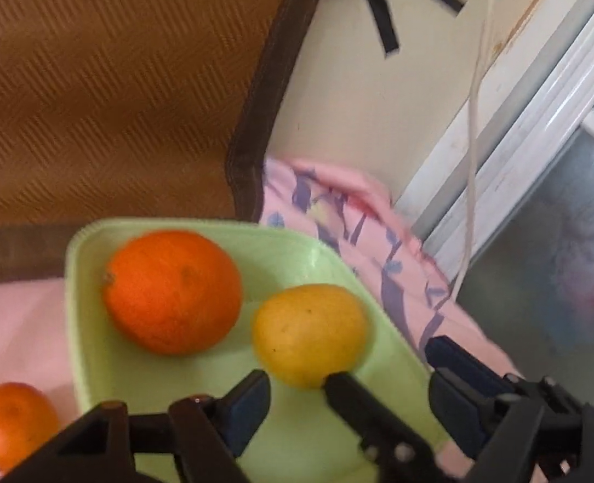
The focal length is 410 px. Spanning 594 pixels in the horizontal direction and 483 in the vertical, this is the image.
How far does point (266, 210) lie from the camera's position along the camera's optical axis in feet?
1.143

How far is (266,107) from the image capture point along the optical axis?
12.50 inches

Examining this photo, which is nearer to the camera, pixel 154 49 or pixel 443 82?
pixel 154 49

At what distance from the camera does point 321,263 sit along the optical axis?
0.894ft

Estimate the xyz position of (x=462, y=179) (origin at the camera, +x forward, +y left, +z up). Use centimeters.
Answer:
(48.2, -20.7, 8.2)

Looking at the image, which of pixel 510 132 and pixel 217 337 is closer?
pixel 217 337

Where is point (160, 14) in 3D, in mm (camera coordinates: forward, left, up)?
(227, 93, 149)

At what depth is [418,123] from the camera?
0.450 metres

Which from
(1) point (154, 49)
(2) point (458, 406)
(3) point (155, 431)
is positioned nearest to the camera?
(3) point (155, 431)

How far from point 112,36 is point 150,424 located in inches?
9.30

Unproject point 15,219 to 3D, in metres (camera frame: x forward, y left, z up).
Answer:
(0.226, 0.190, 0.020)

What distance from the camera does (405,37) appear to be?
353mm

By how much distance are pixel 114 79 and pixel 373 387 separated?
0.852 feet

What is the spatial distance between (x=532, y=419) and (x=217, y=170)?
0.304 meters

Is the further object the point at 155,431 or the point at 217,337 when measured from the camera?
the point at 217,337

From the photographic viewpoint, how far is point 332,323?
20.5cm

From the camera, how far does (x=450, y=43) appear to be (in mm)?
379

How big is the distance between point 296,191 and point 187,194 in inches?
4.08

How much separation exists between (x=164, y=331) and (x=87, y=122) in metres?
0.168

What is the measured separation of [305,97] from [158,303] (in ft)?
0.814

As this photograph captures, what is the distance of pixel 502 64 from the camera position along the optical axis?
413 millimetres

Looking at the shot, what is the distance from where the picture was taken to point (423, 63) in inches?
15.23

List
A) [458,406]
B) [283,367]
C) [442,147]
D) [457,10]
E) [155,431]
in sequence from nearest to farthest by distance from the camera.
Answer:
[155,431] → [458,406] → [283,367] → [457,10] → [442,147]
